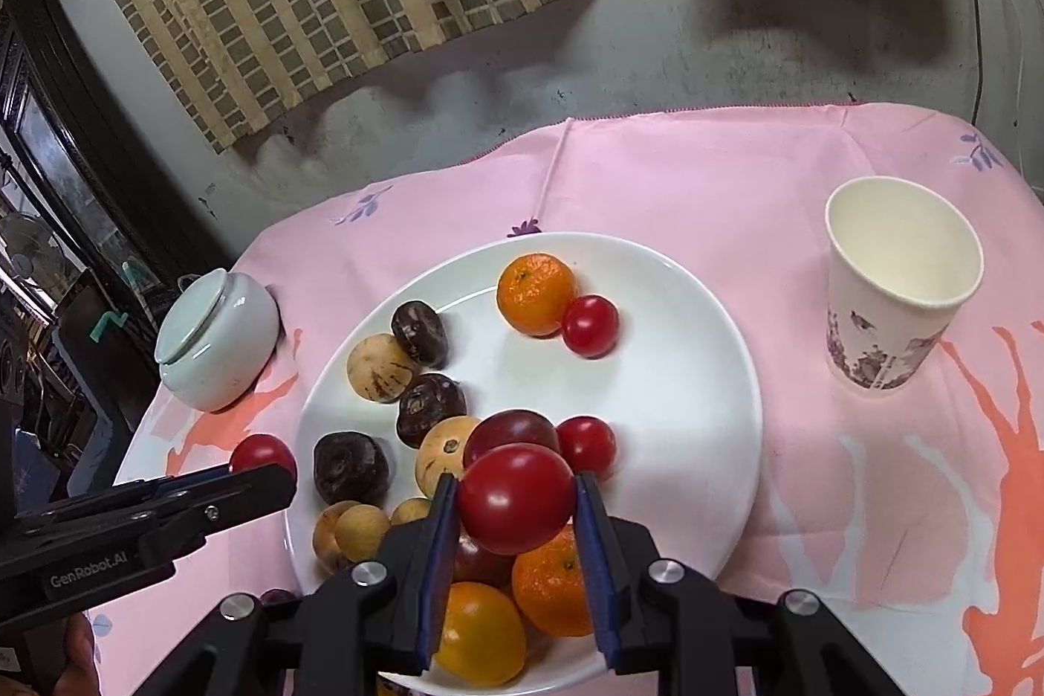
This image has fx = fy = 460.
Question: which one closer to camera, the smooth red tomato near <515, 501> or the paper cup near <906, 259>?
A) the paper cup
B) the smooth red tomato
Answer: B

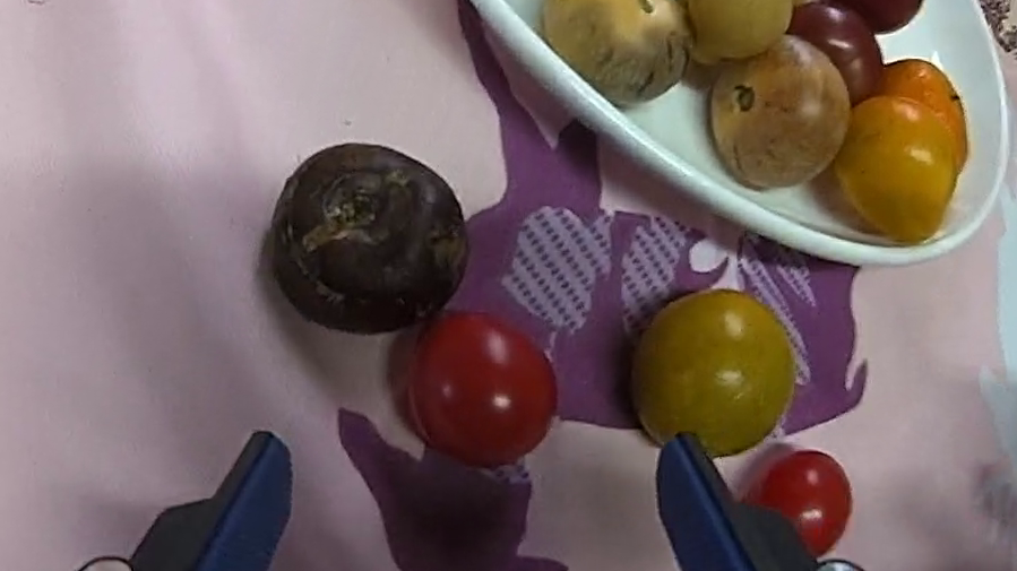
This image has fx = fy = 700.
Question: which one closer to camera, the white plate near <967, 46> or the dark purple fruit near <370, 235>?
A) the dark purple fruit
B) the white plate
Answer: A

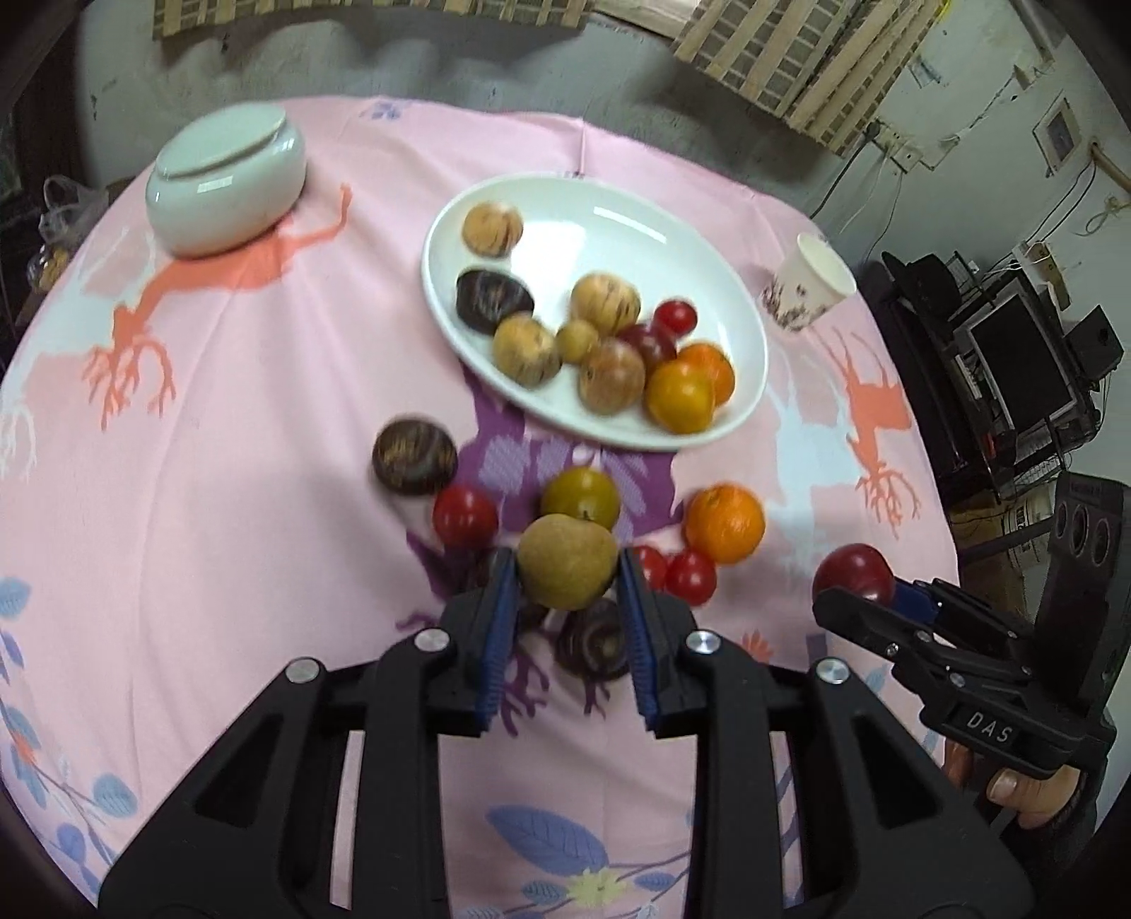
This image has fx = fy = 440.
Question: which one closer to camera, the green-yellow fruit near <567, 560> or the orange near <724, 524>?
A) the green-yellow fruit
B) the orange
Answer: A

